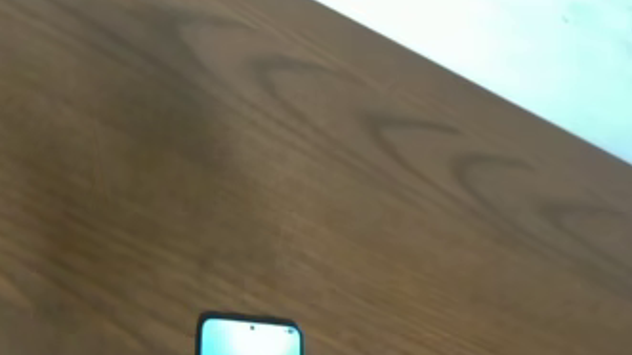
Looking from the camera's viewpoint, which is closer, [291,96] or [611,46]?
[291,96]

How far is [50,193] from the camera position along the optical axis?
39.5 centimetres

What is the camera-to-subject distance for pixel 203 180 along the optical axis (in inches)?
17.95

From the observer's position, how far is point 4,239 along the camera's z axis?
0.369 m

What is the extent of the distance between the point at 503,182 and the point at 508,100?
0.323 ft

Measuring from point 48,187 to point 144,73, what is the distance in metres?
0.122

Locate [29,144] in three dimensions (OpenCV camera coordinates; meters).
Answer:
(-0.196, -0.023, 0.401)

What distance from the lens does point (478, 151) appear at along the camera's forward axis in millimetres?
608

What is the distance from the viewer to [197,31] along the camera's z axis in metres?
0.507

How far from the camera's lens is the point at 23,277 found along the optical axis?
36.6 centimetres

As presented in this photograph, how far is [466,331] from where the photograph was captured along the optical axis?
0.518 metres

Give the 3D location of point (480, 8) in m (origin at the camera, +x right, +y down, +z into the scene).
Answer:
(0.138, -0.146, 0.566)

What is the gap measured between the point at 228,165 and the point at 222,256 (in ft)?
0.241

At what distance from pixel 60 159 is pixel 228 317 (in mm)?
160

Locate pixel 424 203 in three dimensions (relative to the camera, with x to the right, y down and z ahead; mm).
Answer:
(90, 22, 551)

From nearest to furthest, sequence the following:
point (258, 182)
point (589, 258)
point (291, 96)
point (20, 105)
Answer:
point (20, 105) → point (258, 182) → point (291, 96) → point (589, 258)

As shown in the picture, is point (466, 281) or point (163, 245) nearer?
point (163, 245)

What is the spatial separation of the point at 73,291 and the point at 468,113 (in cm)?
40.8

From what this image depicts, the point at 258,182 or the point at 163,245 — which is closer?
the point at 163,245

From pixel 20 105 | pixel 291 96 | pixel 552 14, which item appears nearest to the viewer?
pixel 20 105

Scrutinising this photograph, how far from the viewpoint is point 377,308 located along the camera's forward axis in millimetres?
486

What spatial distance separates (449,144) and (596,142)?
0.634 feet

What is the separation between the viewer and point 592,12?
55.3 centimetres
